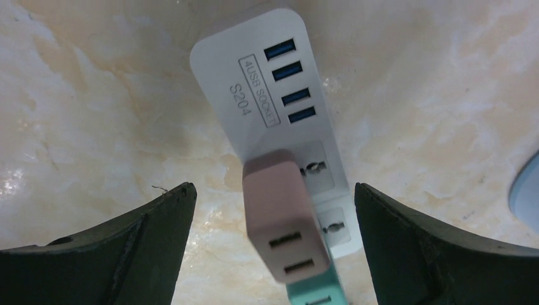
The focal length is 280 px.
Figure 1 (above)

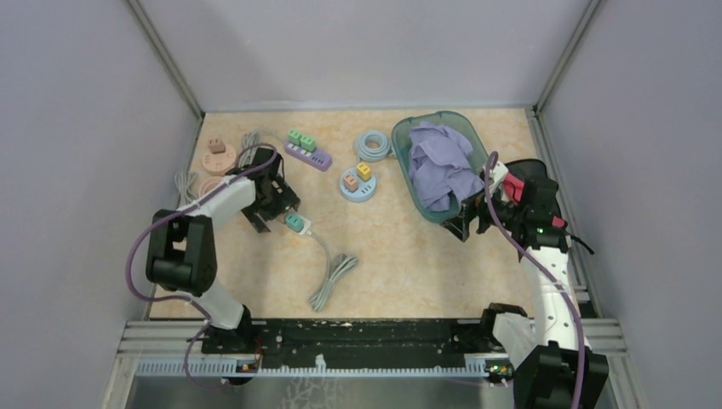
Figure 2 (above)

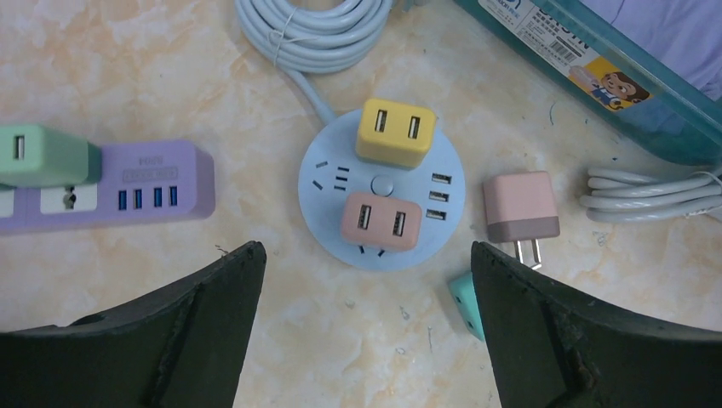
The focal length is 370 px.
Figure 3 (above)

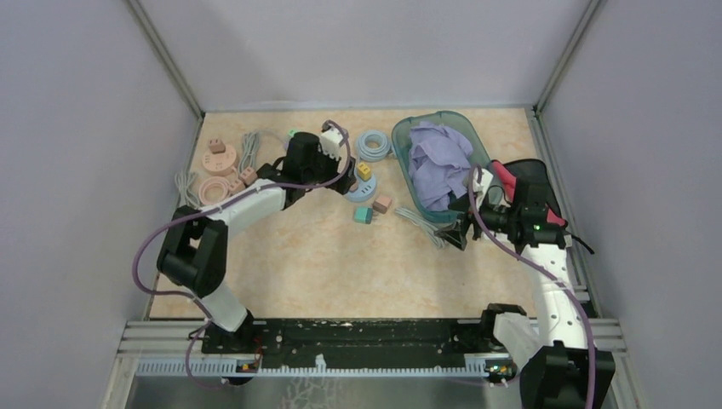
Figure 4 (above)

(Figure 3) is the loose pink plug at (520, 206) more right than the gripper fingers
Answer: yes
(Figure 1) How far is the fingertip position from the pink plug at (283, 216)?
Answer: around 49 mm
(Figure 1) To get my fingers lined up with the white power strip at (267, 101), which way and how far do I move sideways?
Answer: 3 mm to the left
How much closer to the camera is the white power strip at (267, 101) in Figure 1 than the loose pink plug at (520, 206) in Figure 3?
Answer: 119 mm
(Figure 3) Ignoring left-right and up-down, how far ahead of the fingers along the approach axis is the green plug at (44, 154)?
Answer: around 56 mm
